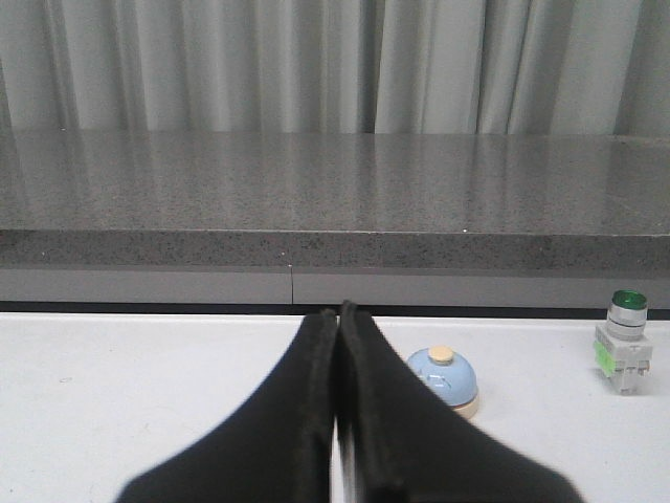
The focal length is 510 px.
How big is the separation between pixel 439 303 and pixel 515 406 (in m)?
0.16

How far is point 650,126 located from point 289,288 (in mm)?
981

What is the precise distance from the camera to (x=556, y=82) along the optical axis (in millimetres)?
1115

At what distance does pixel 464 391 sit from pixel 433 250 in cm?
15.9

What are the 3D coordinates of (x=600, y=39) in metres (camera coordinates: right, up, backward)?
(0.544, 0.388, -1.064)

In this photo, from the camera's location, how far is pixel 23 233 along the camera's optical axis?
0.52 meters

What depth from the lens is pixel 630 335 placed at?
16.06 inches

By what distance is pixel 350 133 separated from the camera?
1112 mm

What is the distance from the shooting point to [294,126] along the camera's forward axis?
3.656ft

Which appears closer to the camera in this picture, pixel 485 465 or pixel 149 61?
pixel 485 465

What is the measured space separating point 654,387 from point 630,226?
0.545 feet

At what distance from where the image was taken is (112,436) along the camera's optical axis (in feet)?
1.25

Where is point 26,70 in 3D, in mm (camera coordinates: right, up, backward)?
(-650, 330, -1087)

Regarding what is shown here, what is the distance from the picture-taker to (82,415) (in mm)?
402

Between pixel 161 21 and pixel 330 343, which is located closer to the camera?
pixel 330 343

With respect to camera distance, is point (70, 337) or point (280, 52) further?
point (280, 52)

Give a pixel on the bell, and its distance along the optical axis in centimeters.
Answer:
(445, 373), 39.5 centimeters

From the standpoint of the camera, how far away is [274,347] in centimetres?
49.2
